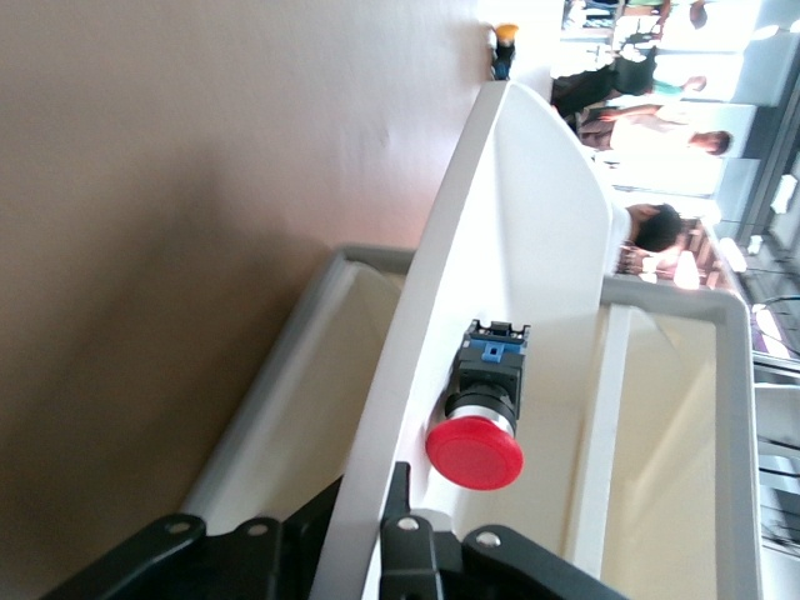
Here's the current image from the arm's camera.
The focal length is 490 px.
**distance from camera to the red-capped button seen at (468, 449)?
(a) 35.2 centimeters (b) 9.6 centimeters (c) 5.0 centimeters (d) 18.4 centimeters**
d

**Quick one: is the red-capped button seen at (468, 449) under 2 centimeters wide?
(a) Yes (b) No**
b

